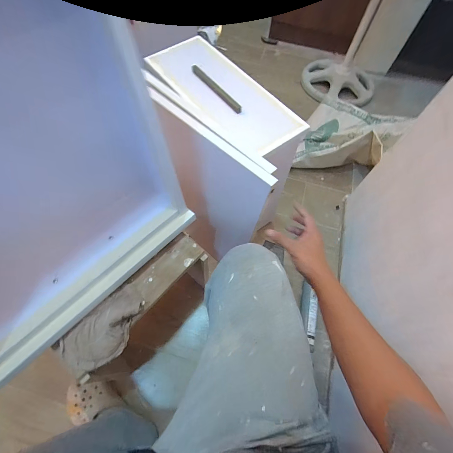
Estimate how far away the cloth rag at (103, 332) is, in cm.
48.9
